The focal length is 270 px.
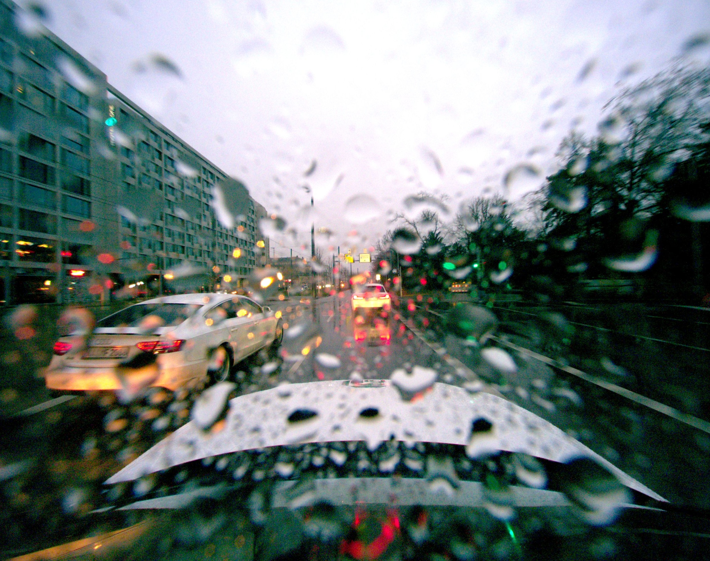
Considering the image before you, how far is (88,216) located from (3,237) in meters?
10.1

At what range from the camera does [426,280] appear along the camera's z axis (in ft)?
133

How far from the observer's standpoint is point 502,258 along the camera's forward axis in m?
57.0

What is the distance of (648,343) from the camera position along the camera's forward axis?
5769 millimetres

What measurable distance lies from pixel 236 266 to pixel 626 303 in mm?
80859

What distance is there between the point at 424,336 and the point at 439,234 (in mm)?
41723

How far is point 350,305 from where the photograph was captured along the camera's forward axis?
38.4 ft

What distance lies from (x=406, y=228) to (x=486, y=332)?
4177cm

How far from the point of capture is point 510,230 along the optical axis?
49.8m

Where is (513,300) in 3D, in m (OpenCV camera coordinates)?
(10.79, 1.46, 18.68)

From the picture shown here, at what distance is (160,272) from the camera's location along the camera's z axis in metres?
47.6

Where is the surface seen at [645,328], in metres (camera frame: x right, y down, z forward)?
(8.13, 1.39, 7.57)

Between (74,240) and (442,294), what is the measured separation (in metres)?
51.1

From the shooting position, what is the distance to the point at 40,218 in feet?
108

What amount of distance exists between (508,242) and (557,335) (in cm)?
5301

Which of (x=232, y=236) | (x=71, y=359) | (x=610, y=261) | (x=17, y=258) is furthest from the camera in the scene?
(x=232, y=236)

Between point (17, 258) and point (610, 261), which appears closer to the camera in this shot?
point (610, 261)

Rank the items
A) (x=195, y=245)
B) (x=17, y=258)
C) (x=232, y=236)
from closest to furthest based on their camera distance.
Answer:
(x=17, y=258) → (x=195, y=245) → (x=232, y=236)

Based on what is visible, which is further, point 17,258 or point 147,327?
point 17,258

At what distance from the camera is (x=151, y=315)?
9.97 feet

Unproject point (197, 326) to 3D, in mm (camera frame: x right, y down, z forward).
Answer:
(-2186, 629, 3573)

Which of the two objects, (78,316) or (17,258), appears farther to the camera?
(17,258)

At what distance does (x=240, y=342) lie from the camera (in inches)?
180
